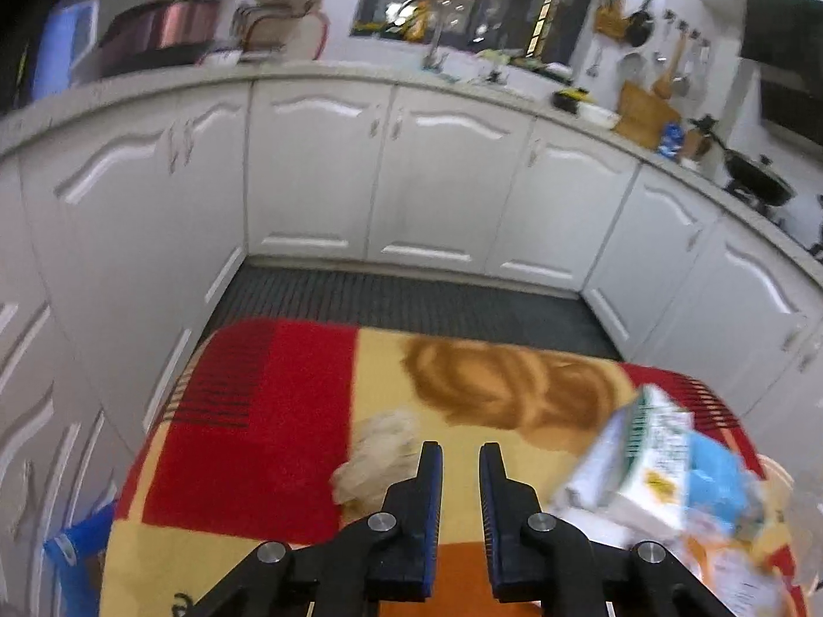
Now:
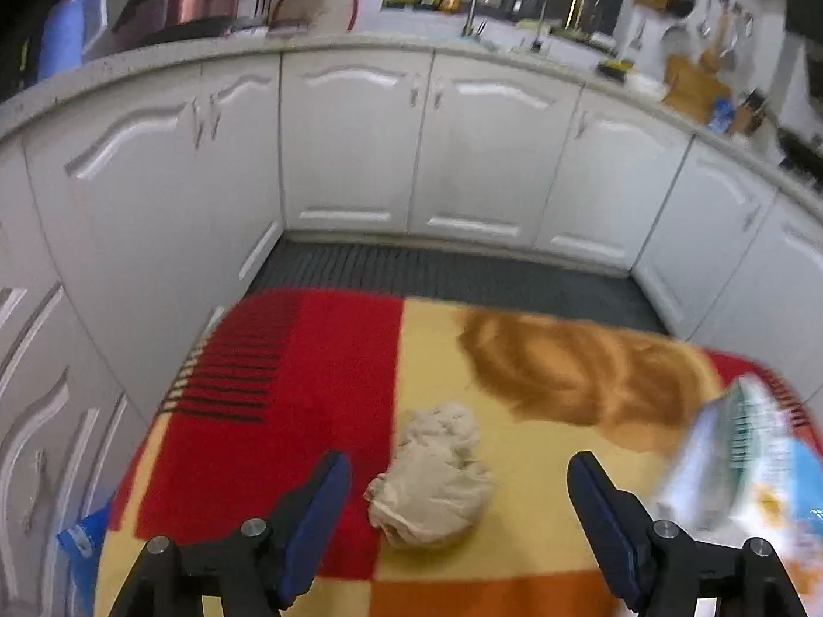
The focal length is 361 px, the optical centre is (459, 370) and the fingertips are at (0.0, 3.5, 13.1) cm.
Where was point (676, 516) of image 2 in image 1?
[581, 499]
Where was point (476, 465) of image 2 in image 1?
[413, 456]
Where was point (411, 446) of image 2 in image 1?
[363, 445]
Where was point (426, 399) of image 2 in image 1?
[375, 410]
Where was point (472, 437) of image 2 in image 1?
[412, 438]
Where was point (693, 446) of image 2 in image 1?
[600, 444]
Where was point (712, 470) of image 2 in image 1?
[613, 461]
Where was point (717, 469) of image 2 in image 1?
[617, 460]
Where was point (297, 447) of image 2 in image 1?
[274, 447]
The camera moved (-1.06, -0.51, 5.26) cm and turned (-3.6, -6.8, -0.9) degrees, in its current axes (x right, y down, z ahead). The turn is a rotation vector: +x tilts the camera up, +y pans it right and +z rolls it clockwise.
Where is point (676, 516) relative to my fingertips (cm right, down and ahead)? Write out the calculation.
Match in image 1: (581, 499)
Lens distortion: too large to triangulate
Depth ≈ 14.9 cm
Right of the camera ≈ 11.1 cm
Down from the camera ≈ 7.5 cm
From the fingertips = (right, down, depth) − fingertips = (11.1, 7.5, 14.9) − (0.0, 3.5, 13.1) = (11.1, 4.0, 1.8) cm
Between the fingers? no
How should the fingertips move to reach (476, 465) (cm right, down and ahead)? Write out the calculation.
Match in image 1: (413, 456)
Lens distortion: small
Without the rotation = (413, 456) rotated by (3.6, 6.8, 0.9) degrees = (455, 431)
Disparity in y = 431 − 465 = -34 px
Pixels from centre = 431 − 370 = 61 px
Depth = (focal length × move down − pixels from centre × move ahead) ÷ disparity = (361 × (-0.51) − 61 × 5.26) ÷ (-34) = (-184.11 − 320.86) ÷ (-34) = -504.97 ÷ (-34) = 14.9 cm
Right of the camera = (x − centre x) × depth ÷ focal length = (476 − 459) × 14.9 ÷ 361 = 0.7 cm
Down from the camera = (y − centre y) × depth ÷ focal length = (465 − 370) × 14.9 ÷ 361 = 3.9 cm
From the fingertips = (right, down, depth) − fingertips = (0.7, 3.9, 14.9) − (0.0, 3.5, 13.1) = (0.7, 0.4, 1.8) cm
Between the fingers? no
